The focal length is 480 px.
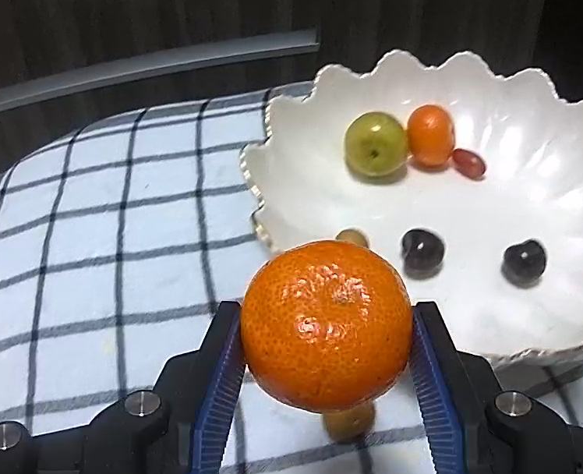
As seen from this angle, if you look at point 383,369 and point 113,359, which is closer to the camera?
point 383,369

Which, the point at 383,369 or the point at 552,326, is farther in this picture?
the point at 552,326

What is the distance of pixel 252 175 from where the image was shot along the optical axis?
282 millimetres

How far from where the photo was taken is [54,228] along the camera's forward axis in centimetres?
33.7

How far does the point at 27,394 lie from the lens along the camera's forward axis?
244 millimetres

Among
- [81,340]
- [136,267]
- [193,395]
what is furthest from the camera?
[136,267]

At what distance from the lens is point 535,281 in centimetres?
27.8

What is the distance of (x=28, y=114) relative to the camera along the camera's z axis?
0.653 m

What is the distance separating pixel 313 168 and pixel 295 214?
2.04 inches

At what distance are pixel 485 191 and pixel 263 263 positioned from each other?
174 mm

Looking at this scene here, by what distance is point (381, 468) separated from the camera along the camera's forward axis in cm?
21.6

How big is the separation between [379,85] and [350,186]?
0.093 m

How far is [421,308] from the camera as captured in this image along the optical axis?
0.384 ft

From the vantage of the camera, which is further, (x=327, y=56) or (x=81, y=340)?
(x=327, y=56)

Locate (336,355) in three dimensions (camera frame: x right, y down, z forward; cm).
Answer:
(1.0, 2.6, 10.4)

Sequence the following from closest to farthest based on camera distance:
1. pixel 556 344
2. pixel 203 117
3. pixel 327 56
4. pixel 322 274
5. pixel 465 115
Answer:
pixel 322 274
pixel 556 344
pixel 465 115
pixel 203 117
pixel 327 56

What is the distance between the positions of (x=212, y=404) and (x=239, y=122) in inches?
14.17

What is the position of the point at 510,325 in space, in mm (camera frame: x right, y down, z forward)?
(126, 54, 257)

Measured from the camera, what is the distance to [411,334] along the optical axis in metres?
0.115

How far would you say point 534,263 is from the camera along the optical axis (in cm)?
26.5

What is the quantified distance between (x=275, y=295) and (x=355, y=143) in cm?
24.0

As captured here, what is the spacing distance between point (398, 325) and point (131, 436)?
0.066 m

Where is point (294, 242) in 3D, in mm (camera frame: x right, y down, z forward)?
(2, 3, 279)
